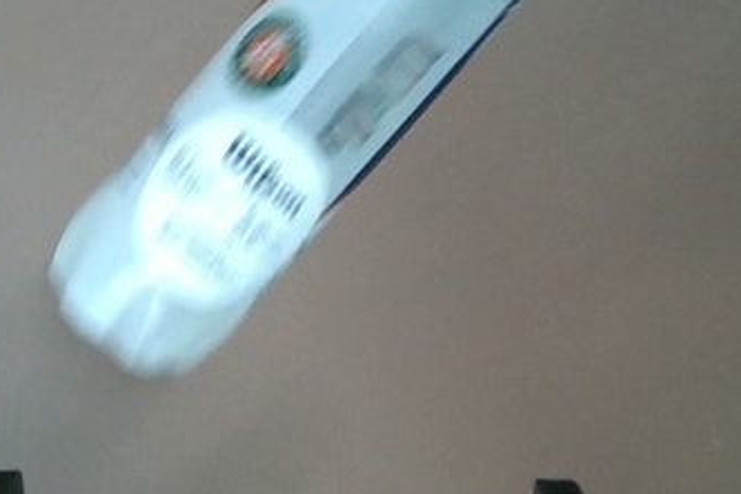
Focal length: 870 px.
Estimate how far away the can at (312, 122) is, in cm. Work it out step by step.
Real span ≈ 6.8 cm
Endpoints: (225, 46), (369, 172)
Span in the image = √((369 - 225)² + (172 - 46)²) = 191 px
Depth = focal length × real span / span in the image = 870 × 6.8 / 191 = 31.0 cm
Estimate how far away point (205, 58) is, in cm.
35.7
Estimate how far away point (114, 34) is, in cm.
35.1
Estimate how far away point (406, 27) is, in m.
0.289
